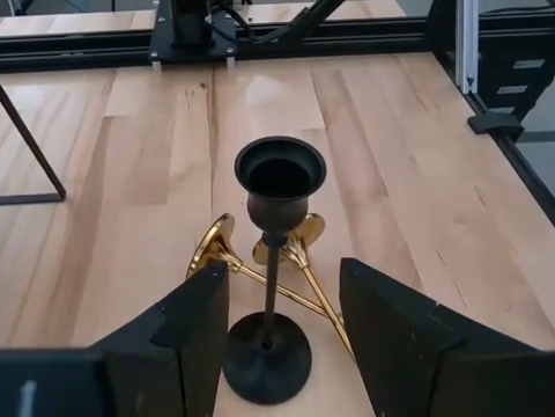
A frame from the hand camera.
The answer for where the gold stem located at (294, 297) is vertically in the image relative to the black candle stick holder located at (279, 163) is down.
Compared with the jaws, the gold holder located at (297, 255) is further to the right in the image.
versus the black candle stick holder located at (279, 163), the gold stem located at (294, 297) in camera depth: farther
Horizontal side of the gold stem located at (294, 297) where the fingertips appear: left
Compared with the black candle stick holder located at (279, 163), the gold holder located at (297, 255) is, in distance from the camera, farther.
